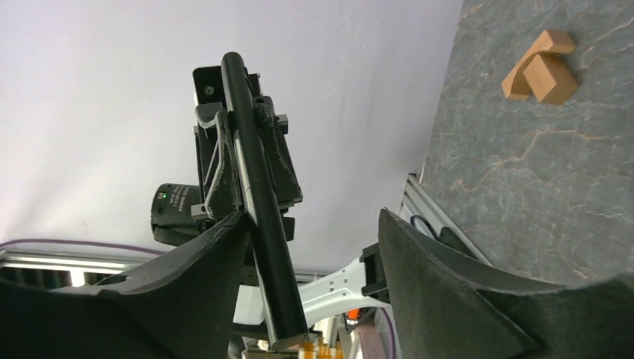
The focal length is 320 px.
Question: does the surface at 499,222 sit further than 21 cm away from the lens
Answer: yep

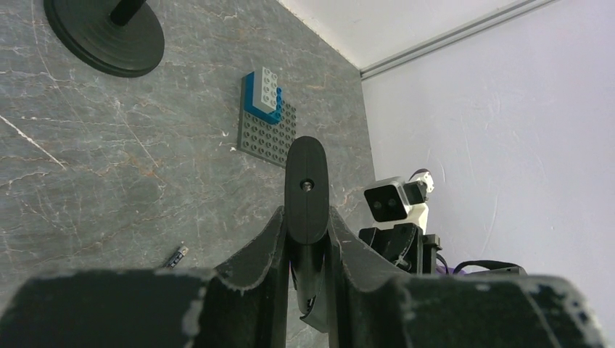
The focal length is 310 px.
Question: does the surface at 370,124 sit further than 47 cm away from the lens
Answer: yep

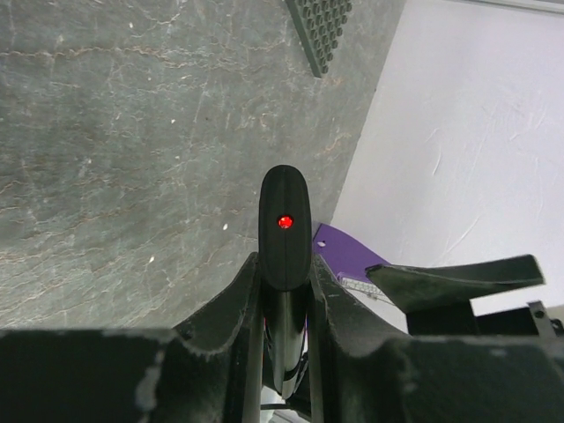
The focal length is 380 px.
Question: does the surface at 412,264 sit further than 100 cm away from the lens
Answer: nope

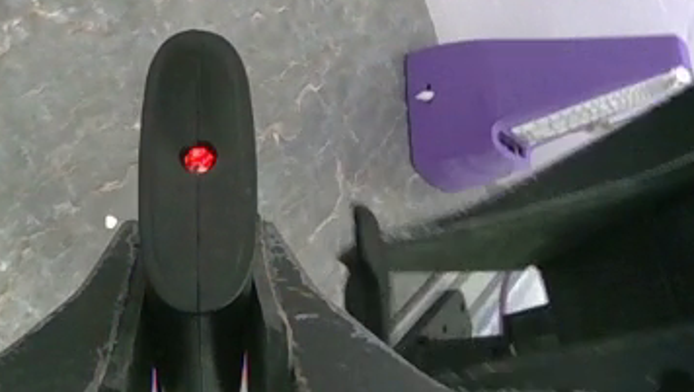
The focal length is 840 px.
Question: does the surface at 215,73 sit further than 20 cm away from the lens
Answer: nope

